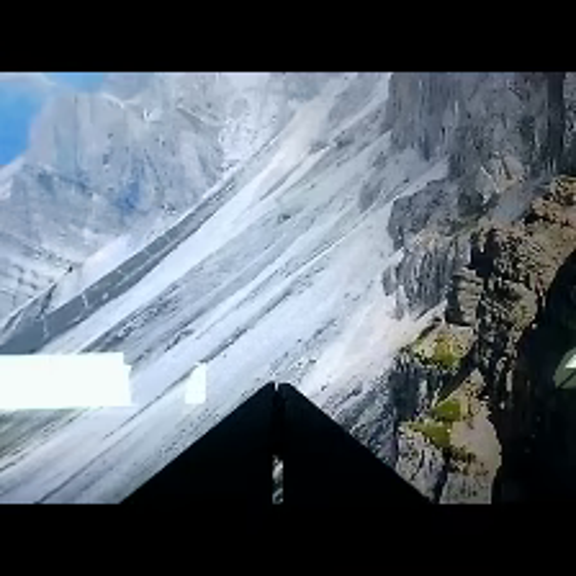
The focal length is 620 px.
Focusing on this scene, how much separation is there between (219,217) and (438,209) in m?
0.157

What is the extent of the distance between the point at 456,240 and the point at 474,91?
10.8 centimetres

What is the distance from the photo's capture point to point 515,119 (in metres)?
0.450

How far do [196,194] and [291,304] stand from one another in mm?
100

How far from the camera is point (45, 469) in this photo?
408 mm

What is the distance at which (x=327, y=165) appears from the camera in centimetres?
42.9

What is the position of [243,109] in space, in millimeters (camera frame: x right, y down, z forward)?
(-17, -128, 418)

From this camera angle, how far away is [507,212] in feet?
1.483

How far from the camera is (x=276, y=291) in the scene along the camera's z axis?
42.8 cm

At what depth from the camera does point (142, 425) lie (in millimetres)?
418

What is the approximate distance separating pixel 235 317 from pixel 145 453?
0.363 feet

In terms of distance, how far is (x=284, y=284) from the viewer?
429mm

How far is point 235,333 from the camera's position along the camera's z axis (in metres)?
0.425

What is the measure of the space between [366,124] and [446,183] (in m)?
0.072

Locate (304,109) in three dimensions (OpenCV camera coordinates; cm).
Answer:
(2.5, -13.0, 42.5)

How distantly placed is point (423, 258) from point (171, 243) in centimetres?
17.8

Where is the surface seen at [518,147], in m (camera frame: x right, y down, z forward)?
(0.182, -0.110, 0.451)

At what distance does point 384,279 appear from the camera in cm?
43.9
